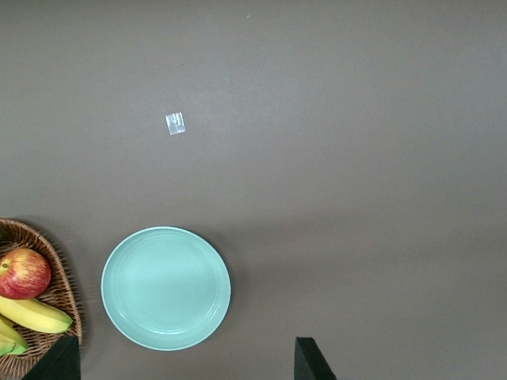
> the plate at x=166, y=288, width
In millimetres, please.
200
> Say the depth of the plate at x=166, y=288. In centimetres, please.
57.7
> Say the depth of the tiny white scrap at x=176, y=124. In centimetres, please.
54.7
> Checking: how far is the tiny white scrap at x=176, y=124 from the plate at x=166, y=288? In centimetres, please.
25.6
